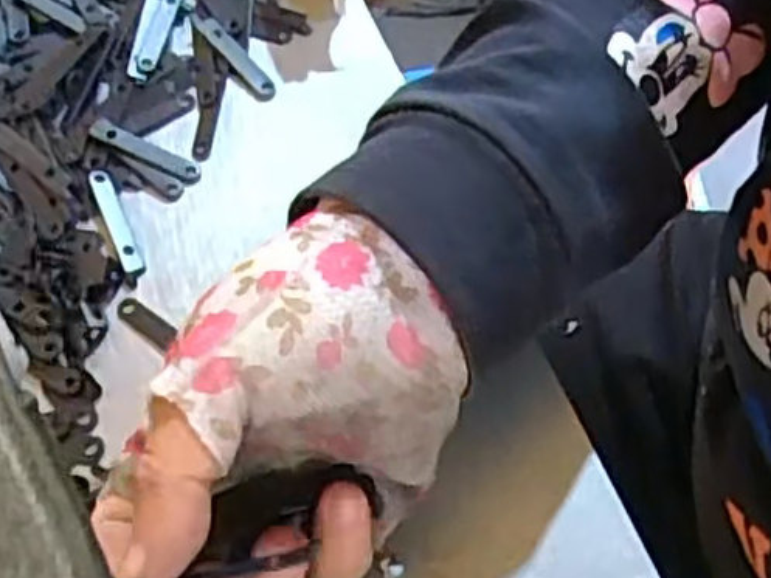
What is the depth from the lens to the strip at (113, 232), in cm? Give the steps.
Edge pixels: (94, 170), (135, 279)
Actual size across the line of sight ≈ 4.6 cm
Size in pixels = sqrt((135 - 94)^2 + (279 - 170)^2) = 116 px
Focal length ≈ 1020 px
Depth = focal length * actual size / size in pixels = 1020 * 4.6 / 116 = 40.4 cm
